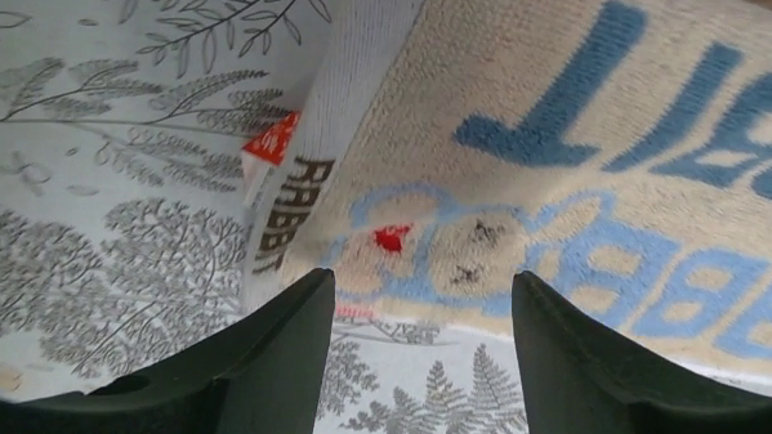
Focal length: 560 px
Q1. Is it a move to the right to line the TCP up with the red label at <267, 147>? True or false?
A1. false

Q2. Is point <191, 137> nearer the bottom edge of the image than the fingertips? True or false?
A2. False.

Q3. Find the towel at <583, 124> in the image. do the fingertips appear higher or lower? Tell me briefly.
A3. In the image, the fingertips appear lower than the towel at <583, 124>.

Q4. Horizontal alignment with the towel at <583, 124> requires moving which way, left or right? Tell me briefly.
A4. Confirmed: right.

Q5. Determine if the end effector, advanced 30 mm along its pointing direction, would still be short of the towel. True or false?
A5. false

